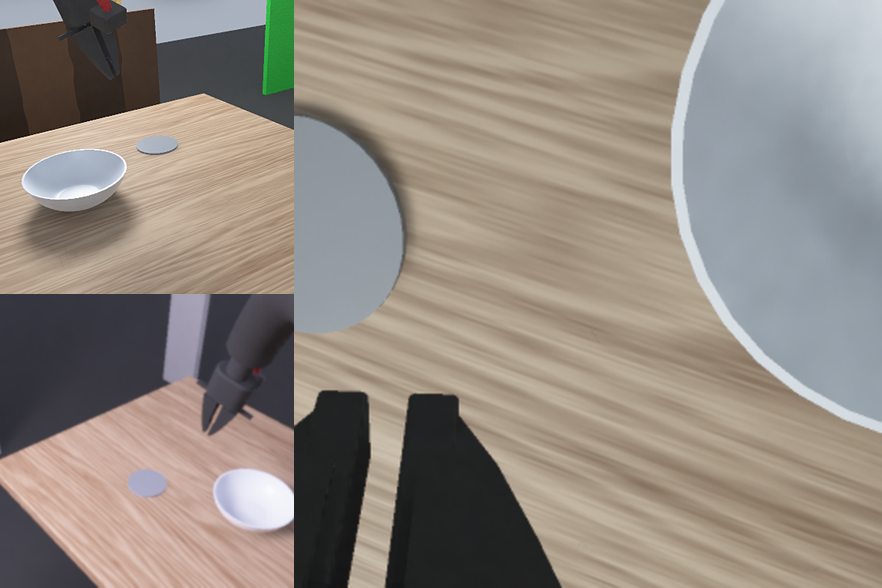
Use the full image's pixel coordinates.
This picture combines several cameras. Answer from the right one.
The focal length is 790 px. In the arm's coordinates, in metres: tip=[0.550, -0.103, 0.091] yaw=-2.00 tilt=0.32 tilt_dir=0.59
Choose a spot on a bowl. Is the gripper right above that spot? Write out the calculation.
Bowl: at (855, 203)
Spot straight below the gripper: (577, 179)
Error right in the picture ≈ 0.087 m
Error up in the picture ≈ 0.001 m
Picture right, in the arm's axes = (cos(yaw), sin(yaw)) = (cos(-2.00), sin(-2.00)) = (-0.416, -0.909)
Picture up, in the arm's axes = (-sin(yaw), cos(yaw)) = (0.909, -0.416)
Move = error right × picture right + error up × picture up = 0.087 × (-0.416, -0.909) + 0.001 × (0.909, -0.416) = (-0.035, -0.079) m
New position = tip + move = (0.550, -0.103) + (-0.035, -0.079) = (0.515, -0.182) m
Length of the move = √((-0.035)² + (-0.079)²) = 0.086 m
Lined up (within 0.02 m)? 0.086 ≥ 0.02, so no
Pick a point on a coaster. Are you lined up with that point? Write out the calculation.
Coaster: at (301, 223)
Spot straight below the gripper: (577, 179)
Error right in the picture ≈ -0.102 m
Error up in the picture ≈ -0.027 m
Picture right, in the arm's axes = (cos(yaw), sin(yaw)) = (cos(-2.00), sin(-2.00)) = (-0.416, -0.909)
Picture up, in the arm's axes = (-sin(yaw), cos(yaw)) = (0.909, -0.416)
Move = error right × picture right + error up × picture up = -0.102 × (-0.416, -0.909) + (-0.027) × (0.909, -0.416) = (0.018, 0.104) m
New position = tip + move = (0.550, -0.103) + (0.018, 0.104) = (0.568, 0.001) m
Length of the move = √(0.018² + 0.104²) = 0.106 m
Lined up (within 0.02 m)? 0.106 ≥ 0.02, so no
